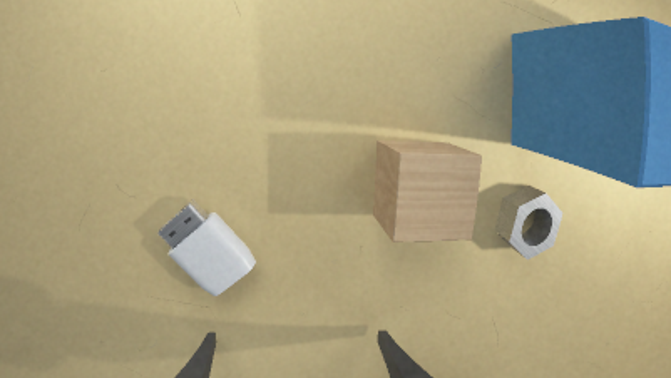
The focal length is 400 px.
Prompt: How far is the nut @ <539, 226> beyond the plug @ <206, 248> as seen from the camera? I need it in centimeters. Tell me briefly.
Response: It's 2.5 cm deeper.

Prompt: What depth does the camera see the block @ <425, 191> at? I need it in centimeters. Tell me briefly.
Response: I'd say 12.5 cm.

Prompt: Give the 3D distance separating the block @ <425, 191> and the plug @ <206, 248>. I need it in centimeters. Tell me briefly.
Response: About 8.0 cm apart.

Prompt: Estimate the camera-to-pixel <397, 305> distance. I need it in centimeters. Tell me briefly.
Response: 16.8 cm or so.

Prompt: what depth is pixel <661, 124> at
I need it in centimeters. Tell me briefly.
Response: Somewhere near 8.4 cm.

